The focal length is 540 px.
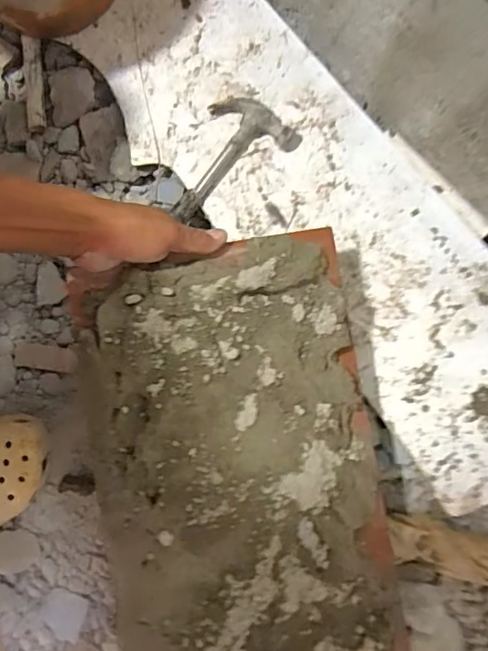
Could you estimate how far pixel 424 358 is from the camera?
0.59 metres

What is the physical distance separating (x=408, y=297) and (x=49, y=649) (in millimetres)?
536

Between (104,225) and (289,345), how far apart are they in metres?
0.20

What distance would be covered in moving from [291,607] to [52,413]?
1.062ft

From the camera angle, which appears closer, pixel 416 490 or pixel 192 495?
pixel 192 495

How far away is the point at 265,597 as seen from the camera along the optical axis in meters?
0.51

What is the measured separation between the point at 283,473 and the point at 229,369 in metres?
0.10

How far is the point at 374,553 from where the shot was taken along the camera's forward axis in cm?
54.3

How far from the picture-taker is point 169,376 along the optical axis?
0.48m

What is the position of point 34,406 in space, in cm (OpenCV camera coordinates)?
(-25.3, 9.4, 64.6)

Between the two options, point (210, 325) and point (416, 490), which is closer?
point (210, 325)

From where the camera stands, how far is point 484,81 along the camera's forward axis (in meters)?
0.46

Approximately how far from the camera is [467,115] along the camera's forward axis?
506 millimetres

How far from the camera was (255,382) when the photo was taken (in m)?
0.50

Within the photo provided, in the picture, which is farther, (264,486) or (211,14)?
(211,14)

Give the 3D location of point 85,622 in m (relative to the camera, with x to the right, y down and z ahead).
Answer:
(-0.179, 0.318, 0.638)

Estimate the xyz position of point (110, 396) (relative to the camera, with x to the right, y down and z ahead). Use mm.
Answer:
(-117, 58, 471)

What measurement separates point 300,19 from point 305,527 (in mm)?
569

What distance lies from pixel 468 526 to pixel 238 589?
0.838ft

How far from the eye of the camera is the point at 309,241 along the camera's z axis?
51.6 centimetres

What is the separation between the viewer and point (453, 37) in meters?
0.46
